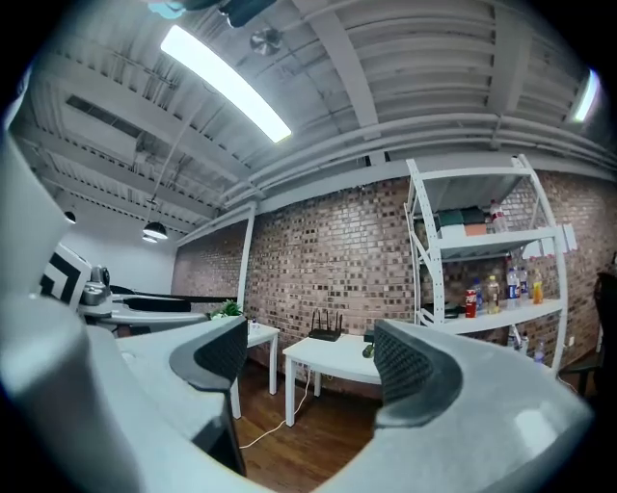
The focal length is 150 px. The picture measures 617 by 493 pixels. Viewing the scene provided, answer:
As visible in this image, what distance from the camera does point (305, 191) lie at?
197.9 cm

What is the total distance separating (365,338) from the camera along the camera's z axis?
3.406ft

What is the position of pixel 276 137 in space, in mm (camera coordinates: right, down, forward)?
(-279, -922, 1034)

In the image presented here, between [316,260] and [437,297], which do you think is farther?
[316,260]

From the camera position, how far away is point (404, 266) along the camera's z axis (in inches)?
46.15

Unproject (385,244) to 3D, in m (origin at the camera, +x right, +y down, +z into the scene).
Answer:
(0.725, -0.029, 1.307)

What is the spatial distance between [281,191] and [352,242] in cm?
146.8

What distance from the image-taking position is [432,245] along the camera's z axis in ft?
1.995

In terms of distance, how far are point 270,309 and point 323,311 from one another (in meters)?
0.741

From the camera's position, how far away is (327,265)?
1549mm

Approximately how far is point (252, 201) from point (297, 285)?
1567 millimetres

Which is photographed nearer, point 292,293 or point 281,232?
point 292,293

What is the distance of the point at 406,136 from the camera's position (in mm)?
1044

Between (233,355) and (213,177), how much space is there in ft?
9.933

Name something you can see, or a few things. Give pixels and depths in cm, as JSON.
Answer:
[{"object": "bottle", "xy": [368, 350], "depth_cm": 79.4}]

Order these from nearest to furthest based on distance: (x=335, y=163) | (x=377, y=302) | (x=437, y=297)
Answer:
1. (x=437, y=297)
2. (x=377, y=302)
3. (x=335, y=163)

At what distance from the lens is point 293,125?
1.413 m

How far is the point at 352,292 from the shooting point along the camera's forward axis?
52.90 inches
